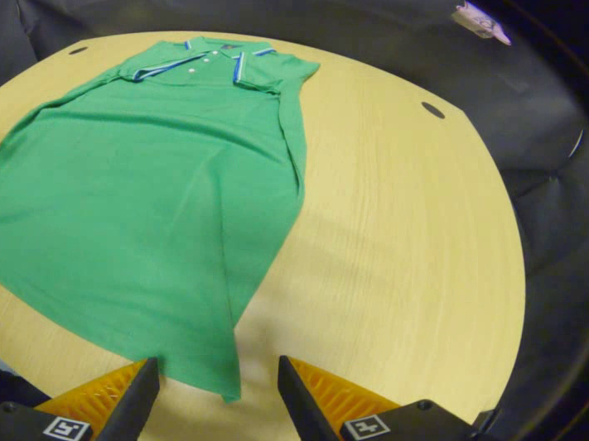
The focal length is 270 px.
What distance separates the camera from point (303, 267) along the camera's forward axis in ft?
0.611

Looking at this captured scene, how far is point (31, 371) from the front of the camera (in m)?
0.086

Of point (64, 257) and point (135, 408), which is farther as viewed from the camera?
point (64, 257)

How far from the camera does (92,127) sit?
0.718 ft

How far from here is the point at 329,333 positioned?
0.165 m

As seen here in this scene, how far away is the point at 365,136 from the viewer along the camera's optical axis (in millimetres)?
300

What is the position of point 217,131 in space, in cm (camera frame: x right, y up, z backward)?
(-6.9, 10.0, -23.9)

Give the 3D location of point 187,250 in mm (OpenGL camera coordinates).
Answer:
(-72, -23, -170)

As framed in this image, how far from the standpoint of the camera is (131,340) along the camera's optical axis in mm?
127

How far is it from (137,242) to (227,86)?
0.261 meters

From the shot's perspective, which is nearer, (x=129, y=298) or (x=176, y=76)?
(x=129, y=298)

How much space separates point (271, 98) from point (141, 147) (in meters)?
0.171

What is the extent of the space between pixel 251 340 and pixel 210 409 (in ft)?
0.192

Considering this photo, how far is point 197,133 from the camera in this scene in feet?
0.781

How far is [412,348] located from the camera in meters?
0.173

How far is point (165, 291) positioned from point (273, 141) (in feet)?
0.600

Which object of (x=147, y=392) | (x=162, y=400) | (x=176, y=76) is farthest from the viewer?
(x=176, y=76)

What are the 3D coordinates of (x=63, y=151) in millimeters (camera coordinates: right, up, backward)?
(-229, 94, -192)

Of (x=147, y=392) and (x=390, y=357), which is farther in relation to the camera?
(x=390, y=357)

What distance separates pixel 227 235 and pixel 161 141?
133mm

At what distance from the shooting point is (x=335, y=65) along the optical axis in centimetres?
45.1

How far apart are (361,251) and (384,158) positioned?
0.459ft

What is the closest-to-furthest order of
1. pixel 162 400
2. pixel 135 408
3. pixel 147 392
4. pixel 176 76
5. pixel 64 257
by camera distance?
pixel 135 408, pixel 147 392, pixel 162 400, pixel 64 257, pixel 176 76
